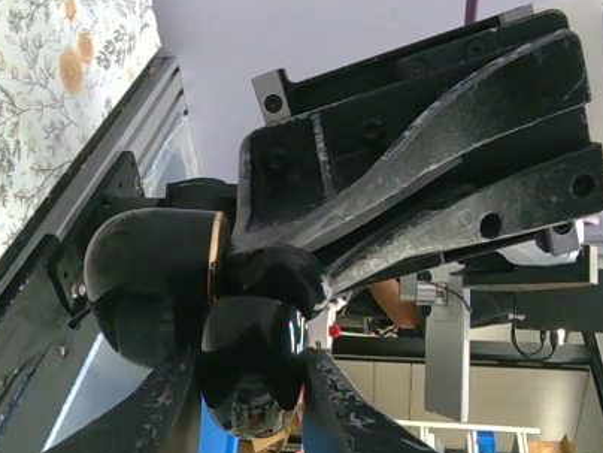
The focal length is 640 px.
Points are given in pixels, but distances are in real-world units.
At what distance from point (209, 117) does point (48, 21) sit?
36.7 cm

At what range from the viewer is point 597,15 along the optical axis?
0.692 feet

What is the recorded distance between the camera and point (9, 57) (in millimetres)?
475

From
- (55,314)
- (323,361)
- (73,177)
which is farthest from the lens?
(73,177)

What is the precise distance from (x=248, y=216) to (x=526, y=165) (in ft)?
0.27

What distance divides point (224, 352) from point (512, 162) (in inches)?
4.26

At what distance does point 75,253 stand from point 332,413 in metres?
0.50

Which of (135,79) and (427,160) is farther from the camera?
(135,79)

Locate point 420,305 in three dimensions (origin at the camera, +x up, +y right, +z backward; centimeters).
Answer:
(-15.4, 22.6, -124.6)

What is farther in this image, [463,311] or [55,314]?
[463,311]

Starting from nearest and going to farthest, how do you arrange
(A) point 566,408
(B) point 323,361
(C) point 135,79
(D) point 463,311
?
(B) point 323,361 < (C) point 135,79 < (D) point 463,311 < (A) point 566,408

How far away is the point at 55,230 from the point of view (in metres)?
0.53

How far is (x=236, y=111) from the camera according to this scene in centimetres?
88.1

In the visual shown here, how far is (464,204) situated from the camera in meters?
0.18

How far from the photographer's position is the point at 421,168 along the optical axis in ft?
0.55

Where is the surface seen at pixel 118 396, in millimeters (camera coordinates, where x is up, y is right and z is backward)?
(-177, -191, -646)

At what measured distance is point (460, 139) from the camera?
17.8 centimetres

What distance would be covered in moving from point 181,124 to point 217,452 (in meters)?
0.42

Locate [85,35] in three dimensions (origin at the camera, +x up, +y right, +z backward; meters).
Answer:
(0.177, -0.201, -0.598)

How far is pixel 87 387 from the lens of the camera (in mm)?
576

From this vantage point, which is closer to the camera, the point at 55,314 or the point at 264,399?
the point at 264,399

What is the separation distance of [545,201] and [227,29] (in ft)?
2.23

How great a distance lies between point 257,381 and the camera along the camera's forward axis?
0.13 m
